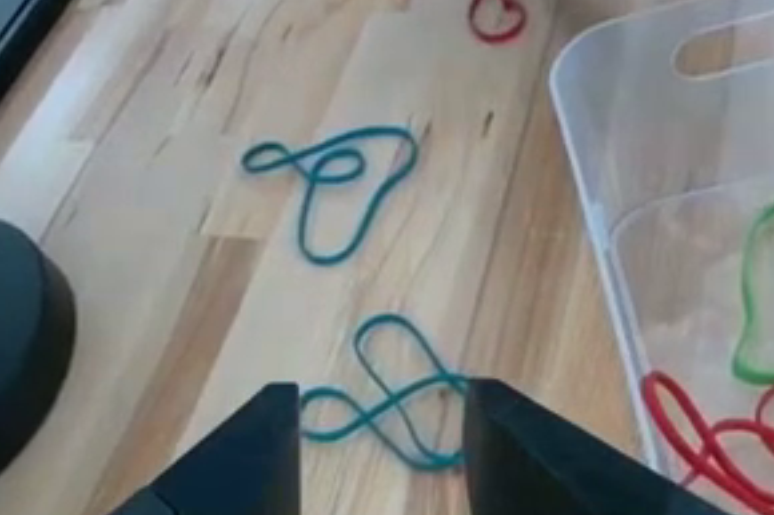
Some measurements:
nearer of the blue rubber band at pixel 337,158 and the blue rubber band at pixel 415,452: blue rubber band at pixel 415,452
